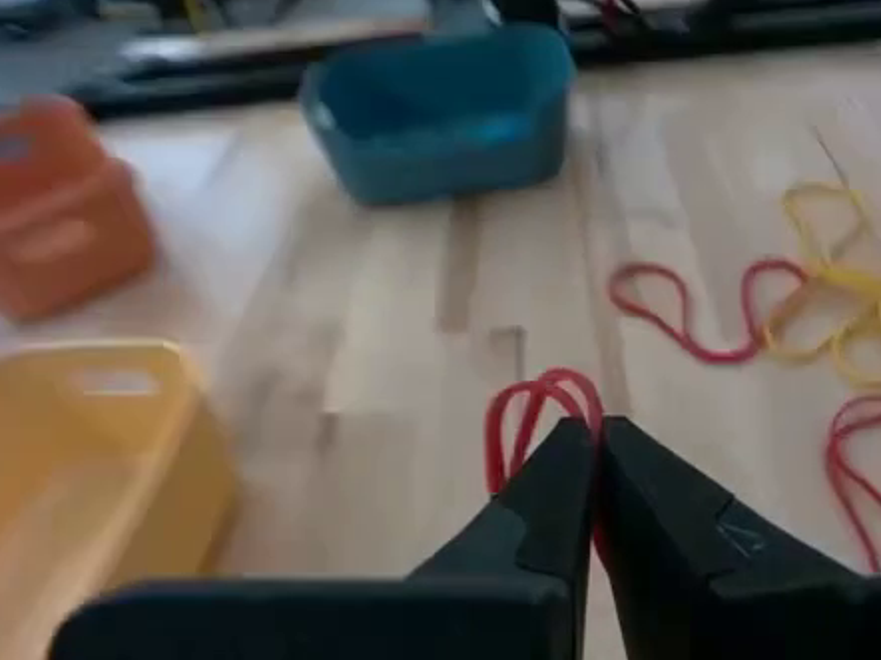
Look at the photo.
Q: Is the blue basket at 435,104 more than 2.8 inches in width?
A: yes
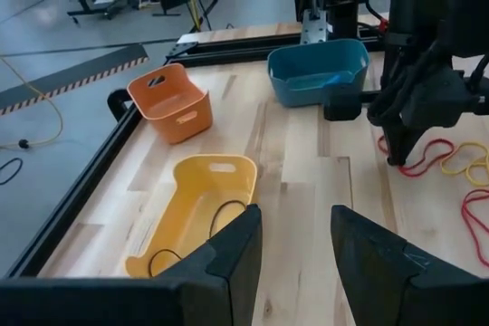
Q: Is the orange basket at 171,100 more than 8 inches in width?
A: no
